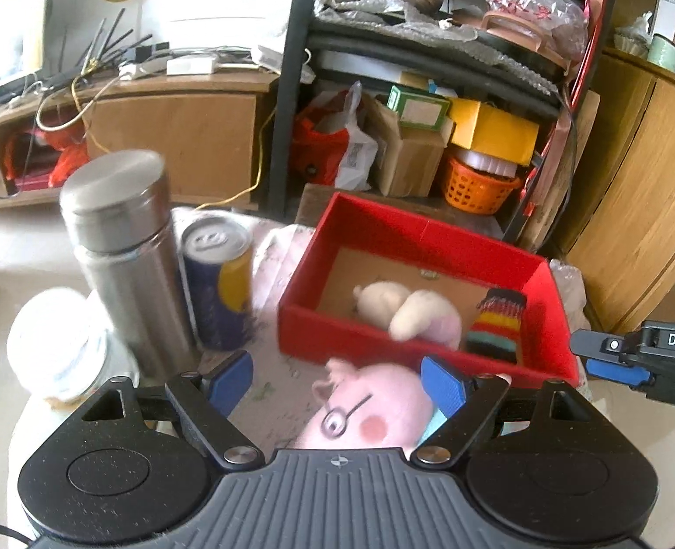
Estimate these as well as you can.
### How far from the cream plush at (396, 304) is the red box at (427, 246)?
Roughly 0.159 meters.

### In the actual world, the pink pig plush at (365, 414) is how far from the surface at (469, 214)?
Somewhere around 0.733 meters.

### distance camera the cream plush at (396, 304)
Close to 0.254 meters.

